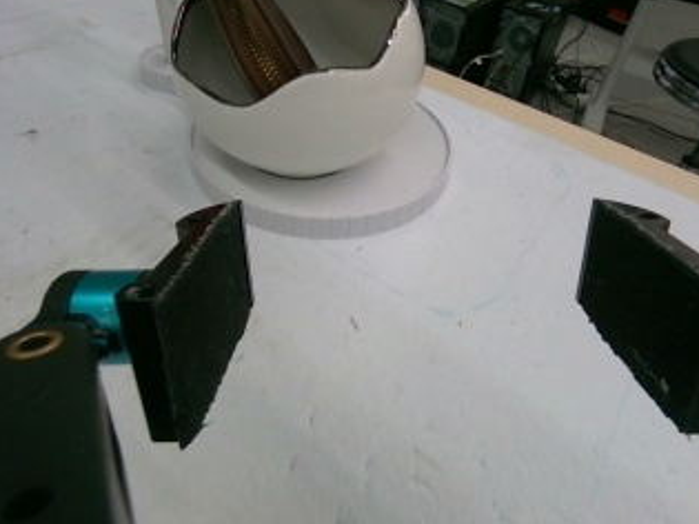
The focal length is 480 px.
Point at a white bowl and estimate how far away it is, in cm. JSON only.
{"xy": [302, 132], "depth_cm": 22.9}
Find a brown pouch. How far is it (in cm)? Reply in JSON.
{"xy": [271, 52], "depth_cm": 27.3}
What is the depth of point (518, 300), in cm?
24.8
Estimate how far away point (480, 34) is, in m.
1.503
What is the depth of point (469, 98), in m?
0.425
